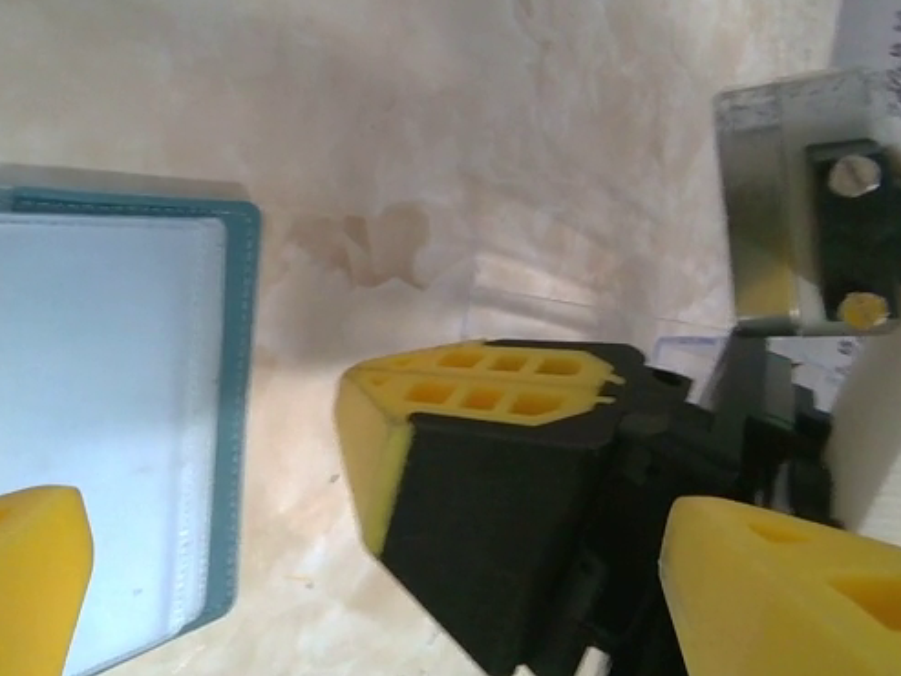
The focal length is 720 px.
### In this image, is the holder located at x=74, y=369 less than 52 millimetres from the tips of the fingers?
no

